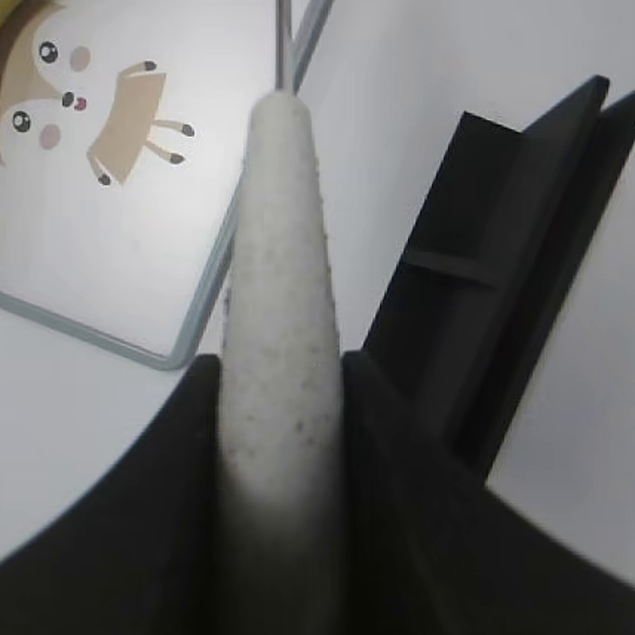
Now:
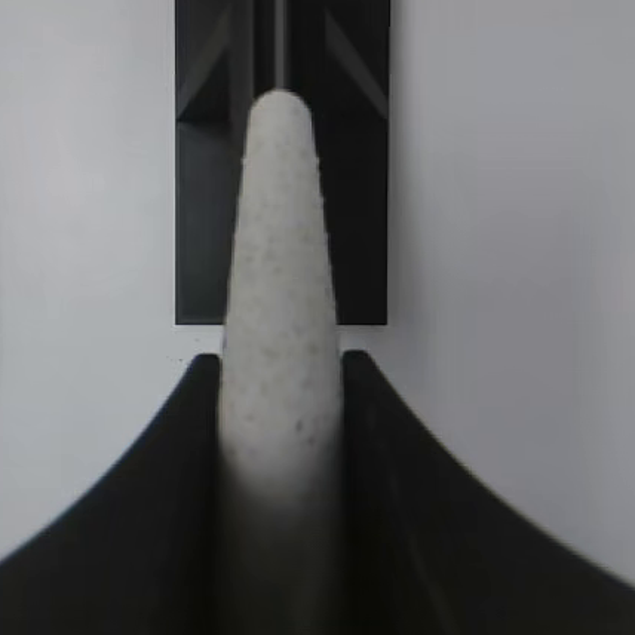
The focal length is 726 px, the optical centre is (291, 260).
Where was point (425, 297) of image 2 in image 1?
[522, 446]
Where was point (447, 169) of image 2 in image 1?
[573, 364]
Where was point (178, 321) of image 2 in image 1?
hidden
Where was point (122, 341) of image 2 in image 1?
hidden
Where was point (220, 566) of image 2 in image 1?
on the gripper
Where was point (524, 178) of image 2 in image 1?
[625, 393]
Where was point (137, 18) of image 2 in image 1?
[399, 180]
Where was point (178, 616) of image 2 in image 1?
on the gripper
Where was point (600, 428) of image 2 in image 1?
hidden
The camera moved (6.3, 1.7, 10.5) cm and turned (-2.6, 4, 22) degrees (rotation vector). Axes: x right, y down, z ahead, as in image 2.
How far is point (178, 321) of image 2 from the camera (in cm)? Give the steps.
In image 1: hidden, so can't triangulate
Depth ≈ 26.8 cm
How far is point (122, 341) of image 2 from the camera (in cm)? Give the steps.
In image 1: hidden, so can't triangulate
Depth ≈ 27.2 cm
